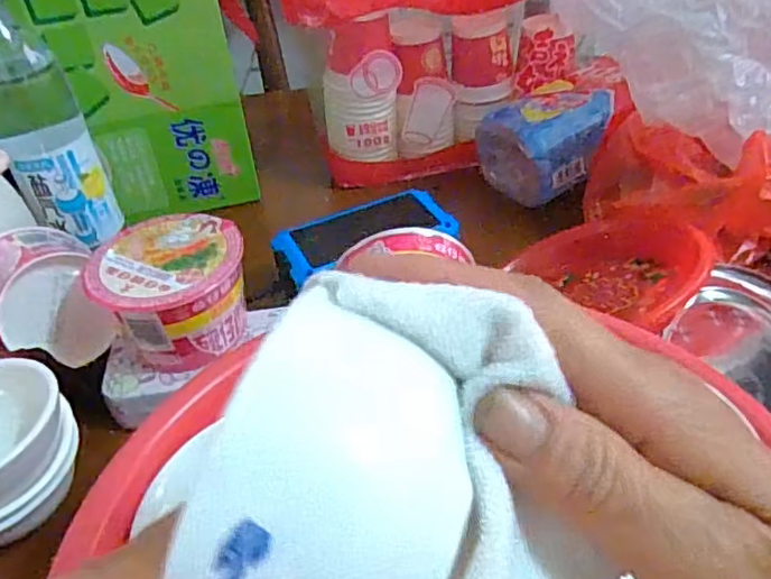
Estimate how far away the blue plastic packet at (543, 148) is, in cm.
59.3
